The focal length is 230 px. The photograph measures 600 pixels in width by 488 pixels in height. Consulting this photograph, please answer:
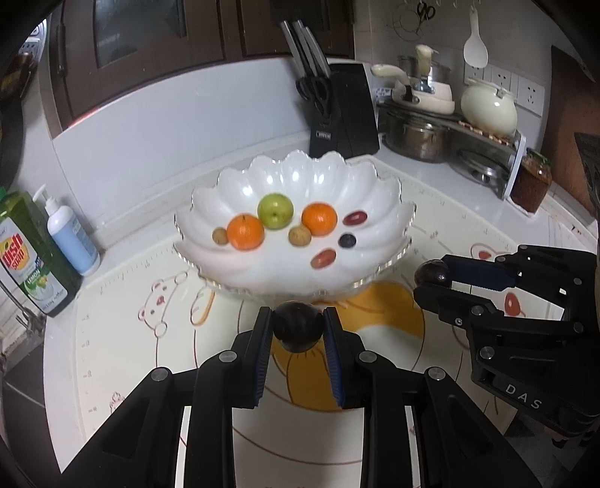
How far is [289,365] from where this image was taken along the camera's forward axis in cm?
19.2

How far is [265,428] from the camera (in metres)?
0.151

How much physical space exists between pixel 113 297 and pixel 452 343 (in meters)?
0.438

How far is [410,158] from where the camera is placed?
0.508 meters

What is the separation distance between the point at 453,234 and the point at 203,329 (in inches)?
14.47

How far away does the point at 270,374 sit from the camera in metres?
0.187

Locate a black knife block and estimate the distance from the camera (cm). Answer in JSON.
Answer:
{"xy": [343, 113], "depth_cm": 38.4}

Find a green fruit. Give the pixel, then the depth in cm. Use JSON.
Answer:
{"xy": [275, 210], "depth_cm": 28.8}

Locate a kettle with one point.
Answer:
[488,109]

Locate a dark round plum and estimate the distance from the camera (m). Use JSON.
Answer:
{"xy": [298, 327], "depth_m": 0.107}

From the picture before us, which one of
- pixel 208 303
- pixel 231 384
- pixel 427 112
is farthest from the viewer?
pixel 427 112

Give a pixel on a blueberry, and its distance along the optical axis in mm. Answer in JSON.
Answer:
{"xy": [347, 240], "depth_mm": 274}

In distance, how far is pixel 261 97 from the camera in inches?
15.28

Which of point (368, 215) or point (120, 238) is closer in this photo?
point (368, 215)

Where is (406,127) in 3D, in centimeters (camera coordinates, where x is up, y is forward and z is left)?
(31.0, 45.6, -26.7)

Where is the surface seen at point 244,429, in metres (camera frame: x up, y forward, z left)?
(-0.147, 0.150, 0.044)

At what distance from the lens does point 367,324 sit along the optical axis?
0.215 meters

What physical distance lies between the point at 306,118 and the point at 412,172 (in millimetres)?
277

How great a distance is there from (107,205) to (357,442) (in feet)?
1.657

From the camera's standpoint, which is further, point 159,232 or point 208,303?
point 159,232

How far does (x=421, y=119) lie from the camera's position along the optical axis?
0.425 meters

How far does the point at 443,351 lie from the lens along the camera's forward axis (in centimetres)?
18.1

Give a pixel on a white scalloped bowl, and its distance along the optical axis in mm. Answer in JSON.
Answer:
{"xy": [210, 225], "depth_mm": 299}
